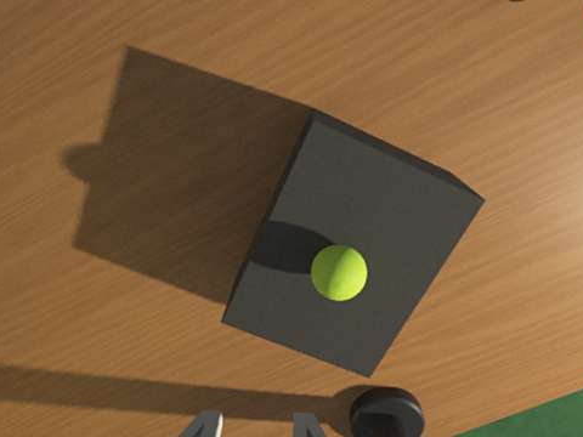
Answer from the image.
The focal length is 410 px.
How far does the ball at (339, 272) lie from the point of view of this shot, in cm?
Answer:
29.7
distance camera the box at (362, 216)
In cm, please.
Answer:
32.3
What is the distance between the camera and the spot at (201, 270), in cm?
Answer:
44.4
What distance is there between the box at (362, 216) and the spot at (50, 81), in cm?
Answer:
30.6
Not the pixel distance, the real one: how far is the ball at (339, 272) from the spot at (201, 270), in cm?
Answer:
19.8
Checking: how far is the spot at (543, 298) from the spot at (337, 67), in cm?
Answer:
33.2
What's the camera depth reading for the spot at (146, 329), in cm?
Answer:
47.5
